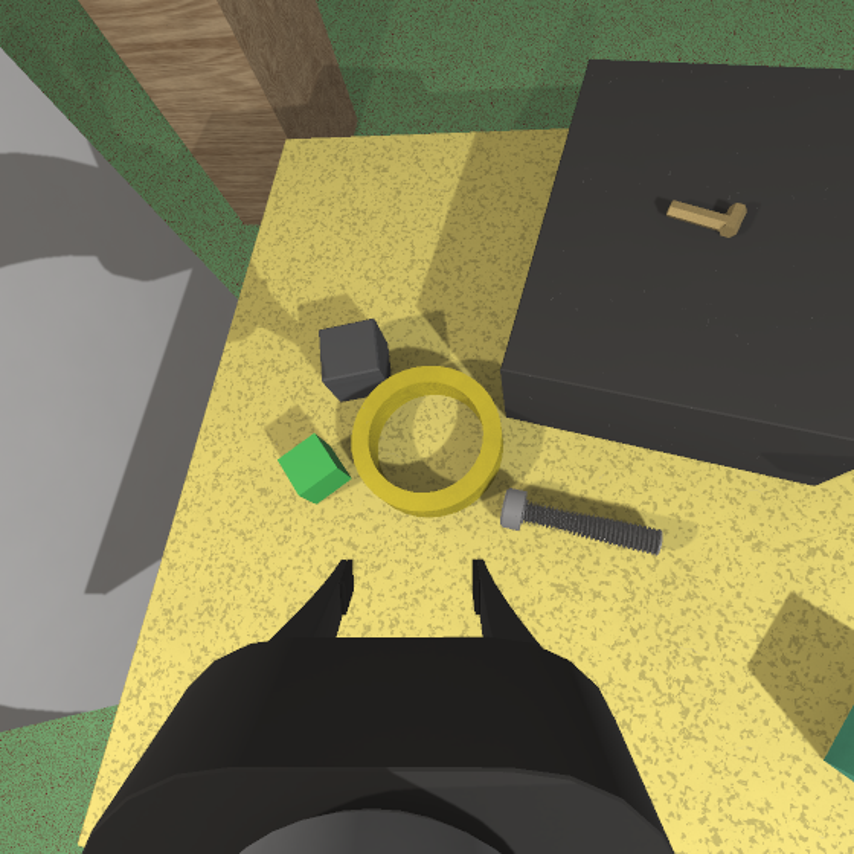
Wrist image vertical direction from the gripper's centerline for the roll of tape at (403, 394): up
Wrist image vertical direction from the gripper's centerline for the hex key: up
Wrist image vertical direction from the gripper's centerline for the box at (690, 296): up
